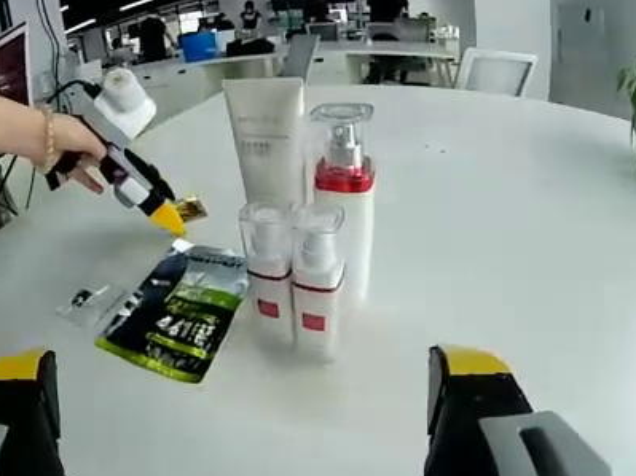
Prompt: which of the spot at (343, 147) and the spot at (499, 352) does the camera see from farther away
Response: The spot at (499, 352).

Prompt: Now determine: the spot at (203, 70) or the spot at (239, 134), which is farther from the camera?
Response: The spot at (203, 70).

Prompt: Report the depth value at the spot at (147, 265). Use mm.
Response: Around 341 millimetres.

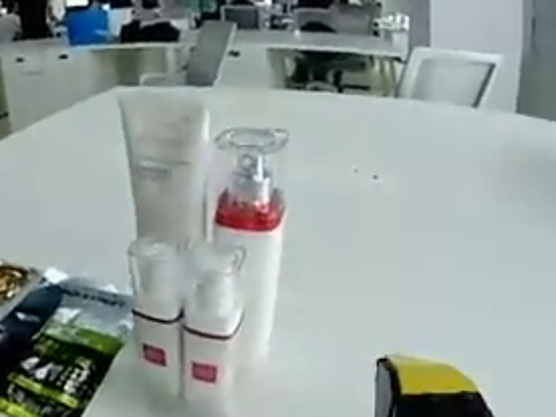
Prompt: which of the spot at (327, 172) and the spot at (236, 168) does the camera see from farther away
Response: The spot at (327, 172).

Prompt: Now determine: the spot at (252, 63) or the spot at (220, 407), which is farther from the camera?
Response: The spot at (252, 63).

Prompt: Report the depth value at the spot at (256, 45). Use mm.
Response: Around 2379 millimetres.

